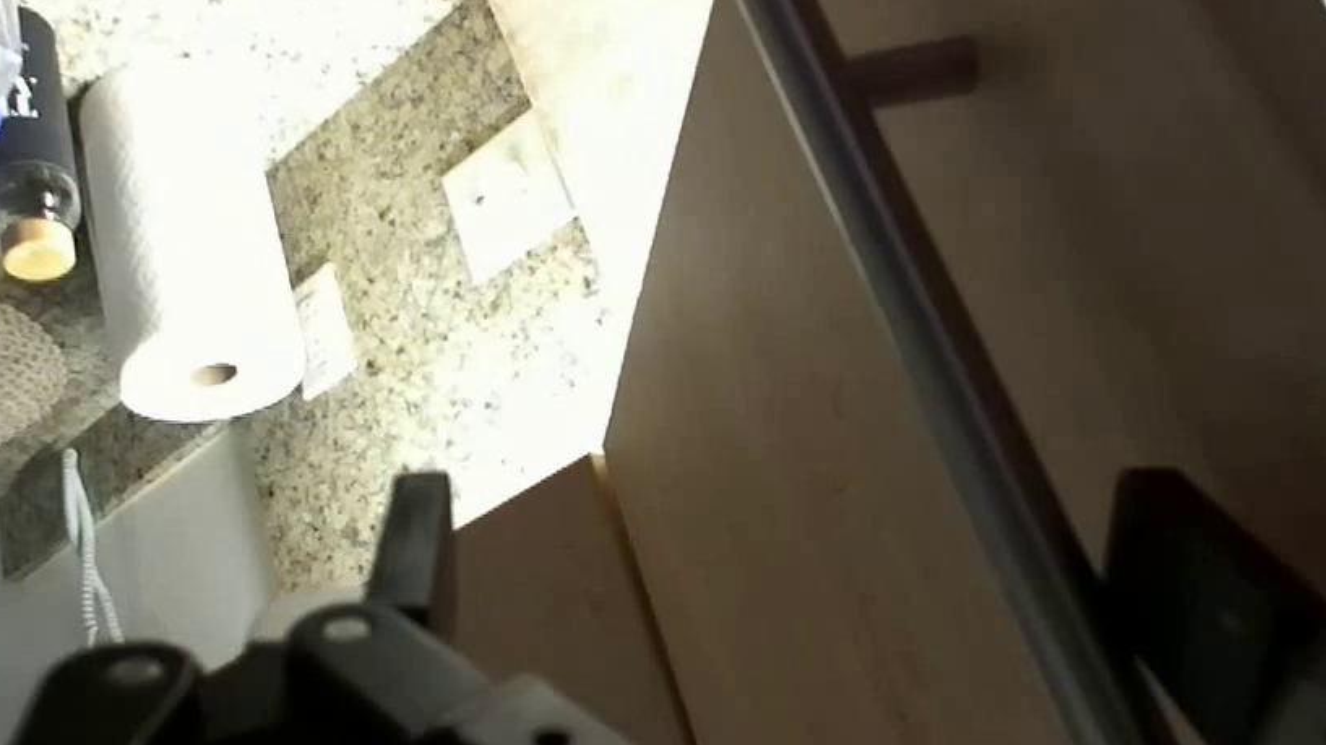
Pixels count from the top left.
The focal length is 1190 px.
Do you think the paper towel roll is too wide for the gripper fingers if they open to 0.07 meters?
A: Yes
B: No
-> A
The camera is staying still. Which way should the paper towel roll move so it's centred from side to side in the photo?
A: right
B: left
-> A
